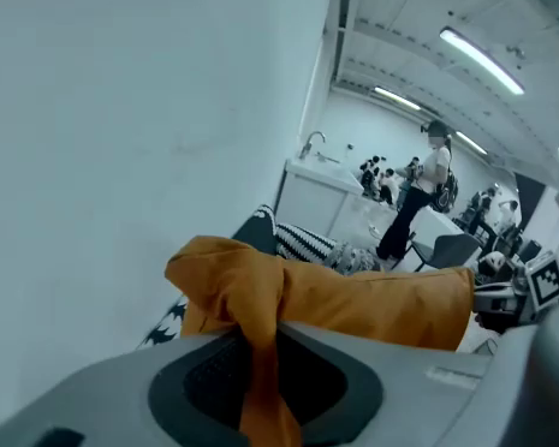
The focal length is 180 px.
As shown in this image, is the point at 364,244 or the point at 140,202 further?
the point at 364,244

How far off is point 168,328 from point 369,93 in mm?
5814

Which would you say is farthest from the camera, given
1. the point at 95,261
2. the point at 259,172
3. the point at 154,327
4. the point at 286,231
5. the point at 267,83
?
the point at 286,231

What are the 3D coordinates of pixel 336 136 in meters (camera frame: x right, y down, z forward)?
(1.565, -2.359, 4.706)

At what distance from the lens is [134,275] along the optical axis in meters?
0.19

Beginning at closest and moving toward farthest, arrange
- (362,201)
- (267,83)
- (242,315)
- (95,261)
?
(242,315)
(95,261)
(267,83)
(362,201)

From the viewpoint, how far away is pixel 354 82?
3937 mm

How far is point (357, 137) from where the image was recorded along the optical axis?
4636mm

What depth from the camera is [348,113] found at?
442.6 centimetres

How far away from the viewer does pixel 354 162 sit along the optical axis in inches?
193.76

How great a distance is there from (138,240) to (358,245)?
90.57 inches

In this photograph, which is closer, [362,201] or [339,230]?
[339,230]

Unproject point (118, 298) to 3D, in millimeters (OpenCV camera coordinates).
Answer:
(-204, 96, 166)

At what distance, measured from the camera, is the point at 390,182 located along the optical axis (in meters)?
3.86

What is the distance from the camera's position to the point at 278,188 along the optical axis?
3.732ft

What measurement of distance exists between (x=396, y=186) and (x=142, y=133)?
4705 mm

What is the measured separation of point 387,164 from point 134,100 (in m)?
5.83

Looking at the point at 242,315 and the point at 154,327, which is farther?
the point at 154,327

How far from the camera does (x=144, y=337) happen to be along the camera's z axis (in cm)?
22.4

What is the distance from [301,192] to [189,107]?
102.0 centimetres

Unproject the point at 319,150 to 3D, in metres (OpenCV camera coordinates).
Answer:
(1.114, -1.998, 4.881)

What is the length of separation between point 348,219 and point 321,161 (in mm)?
1273

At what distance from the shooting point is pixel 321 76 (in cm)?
228.2
